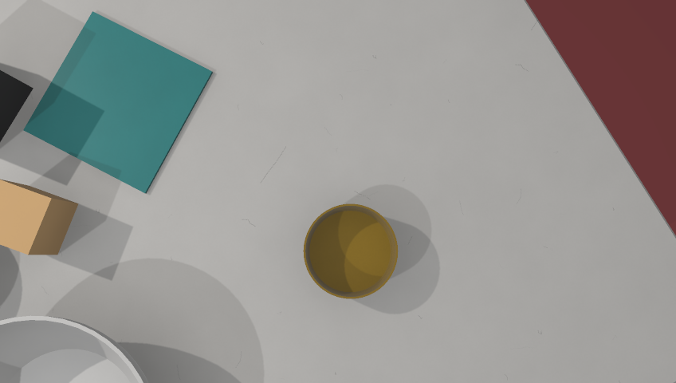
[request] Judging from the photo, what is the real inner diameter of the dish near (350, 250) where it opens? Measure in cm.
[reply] 4.9 cm.
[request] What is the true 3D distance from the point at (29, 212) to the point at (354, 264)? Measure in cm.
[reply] 17.7 cm.
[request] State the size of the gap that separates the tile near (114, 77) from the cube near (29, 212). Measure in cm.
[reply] 2.3 cm.
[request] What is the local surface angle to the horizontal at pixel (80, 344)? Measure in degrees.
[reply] 52°.
